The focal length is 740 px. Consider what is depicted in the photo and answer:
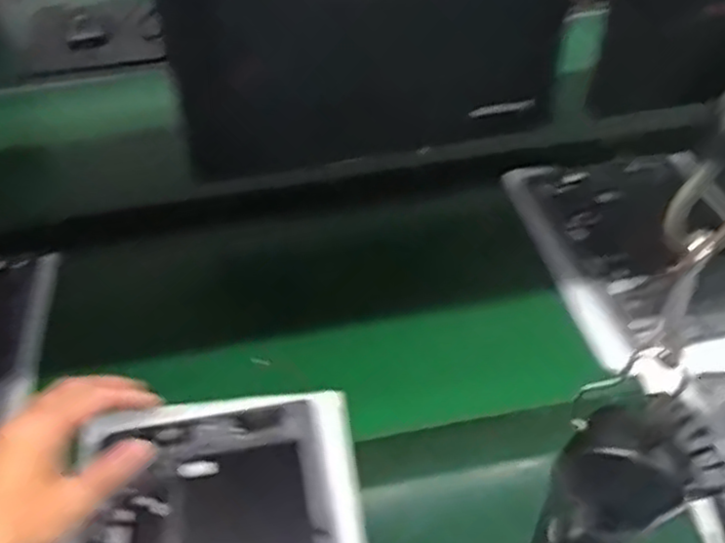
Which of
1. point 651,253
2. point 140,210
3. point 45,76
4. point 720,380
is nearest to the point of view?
point 720,380

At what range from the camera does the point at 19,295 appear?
0.690 meters

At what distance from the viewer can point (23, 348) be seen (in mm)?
648

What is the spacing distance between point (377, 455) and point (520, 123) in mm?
408

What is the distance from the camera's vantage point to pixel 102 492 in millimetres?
439

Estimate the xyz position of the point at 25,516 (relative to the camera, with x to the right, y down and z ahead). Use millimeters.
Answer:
(-191, 139, 408)

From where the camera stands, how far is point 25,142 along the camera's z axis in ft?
2.998

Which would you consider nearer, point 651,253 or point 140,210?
point 651,253

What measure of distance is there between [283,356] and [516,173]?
0.344 m

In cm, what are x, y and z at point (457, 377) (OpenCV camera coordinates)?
(7.5, 8.5, 58.5)

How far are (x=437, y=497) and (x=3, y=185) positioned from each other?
2.116ft

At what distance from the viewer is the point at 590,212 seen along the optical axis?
755mm

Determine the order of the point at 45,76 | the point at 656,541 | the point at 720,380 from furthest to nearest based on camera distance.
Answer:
the point at 45,76 > the point at 720,380 > the point at 656,541

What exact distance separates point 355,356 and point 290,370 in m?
0.057

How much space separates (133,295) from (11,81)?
0.465 metres

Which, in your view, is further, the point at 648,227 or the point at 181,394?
the point at 648,227

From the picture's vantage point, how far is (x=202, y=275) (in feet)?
2.436

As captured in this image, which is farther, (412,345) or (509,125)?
(509,125)

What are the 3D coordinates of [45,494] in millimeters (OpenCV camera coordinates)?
(-185, 130, 419)

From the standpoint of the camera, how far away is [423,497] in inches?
20.25

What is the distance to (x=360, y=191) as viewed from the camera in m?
0.811

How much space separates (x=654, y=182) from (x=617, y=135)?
6.9cm

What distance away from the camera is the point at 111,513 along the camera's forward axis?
0.505 meters
